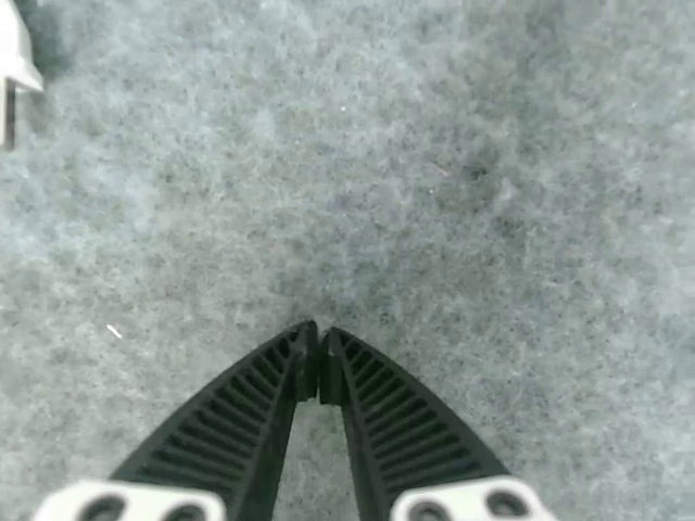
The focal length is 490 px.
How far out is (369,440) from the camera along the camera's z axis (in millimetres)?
89

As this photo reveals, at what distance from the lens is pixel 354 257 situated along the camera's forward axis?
0.414 feet

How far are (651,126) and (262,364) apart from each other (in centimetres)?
11.4

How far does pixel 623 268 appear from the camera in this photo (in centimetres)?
13.0

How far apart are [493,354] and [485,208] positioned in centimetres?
3.8

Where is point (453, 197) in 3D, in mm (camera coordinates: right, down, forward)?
(28, -15, 126)

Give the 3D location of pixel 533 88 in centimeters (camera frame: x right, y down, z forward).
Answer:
(4.8, -4.2, 12.6)

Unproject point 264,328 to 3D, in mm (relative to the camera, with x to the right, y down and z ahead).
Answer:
(-20, 19, 126)

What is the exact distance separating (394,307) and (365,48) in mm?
66

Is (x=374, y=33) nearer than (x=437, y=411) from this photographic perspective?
No

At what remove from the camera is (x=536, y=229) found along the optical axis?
0.13 meters

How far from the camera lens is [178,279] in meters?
0.12

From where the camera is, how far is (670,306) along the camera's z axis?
13.2cm

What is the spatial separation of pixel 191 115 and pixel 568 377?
0.388 ft

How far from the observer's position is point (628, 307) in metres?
0.13

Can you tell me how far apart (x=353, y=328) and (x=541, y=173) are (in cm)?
6.3

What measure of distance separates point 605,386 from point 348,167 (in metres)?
0.09

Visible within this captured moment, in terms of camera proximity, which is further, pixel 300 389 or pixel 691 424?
pixel 691 424

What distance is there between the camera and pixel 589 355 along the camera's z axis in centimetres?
13.2

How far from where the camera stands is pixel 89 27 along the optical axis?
11.9 centimetres
